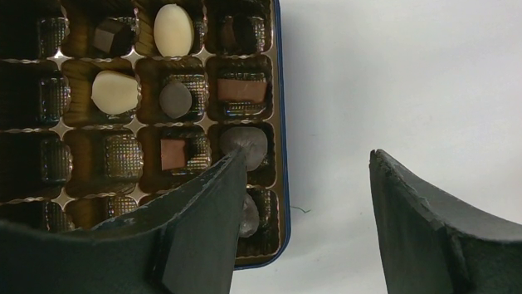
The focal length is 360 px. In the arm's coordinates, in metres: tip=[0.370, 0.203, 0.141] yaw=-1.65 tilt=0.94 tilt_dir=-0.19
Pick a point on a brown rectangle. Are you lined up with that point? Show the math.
Brown rectangle: pixel (239, 90)
Spot straight below the gripper: (290, 147)
Error right in the image ≈ -0.034 m
Error up in the image ≈ 0.038 m
Image right, in the arm's axes = (cos(yaw), sin(yaw)) = (cos(-1.65), sin(-1.65)) = (-0.079, -0.997)
Image up, in the arm's axes = (-sin(yaw), cos(yaw)) = (0.997, -0.079)
Move = error right × image right + error up × image up = -0.034 × (-0.079, -0.997) + 0.038 × (0.997, -0.079) = (0.041, 0.031) m
Target = tip + move = (0.370, 0.203) + (0.041, 0.031) = (0.411, 0.234) m
Distance to move = √(0.041² + 0.031²) = 0.051 m
Lined up (within 0.02 m)? 0.051 ≥ 0.02, so no
